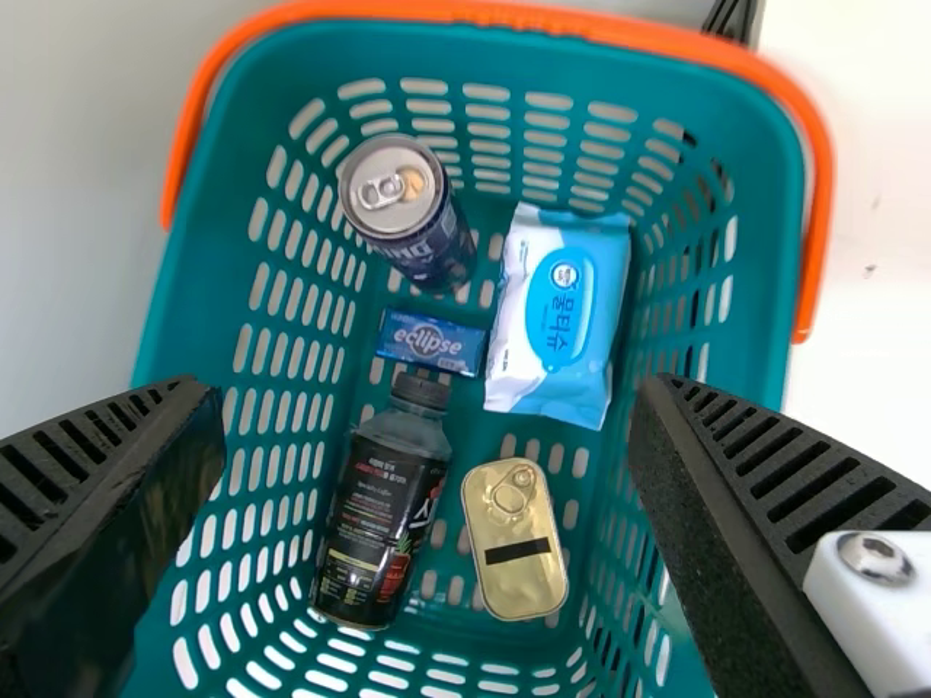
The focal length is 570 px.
Question: Width across the small blue box, please. Answer in metres.
Answer: Approx. 0.035 m.

Question: depth check: the yellowish tin vs the can at pixel (396, 192), which is farther
Answer: The yellowish tin.

Question: How much distance lies between the small blue box at pixel (412, 338) and the can at pixel (396, 192), point to point? Answer in metres.
Answer: Approx. 0.145 m.

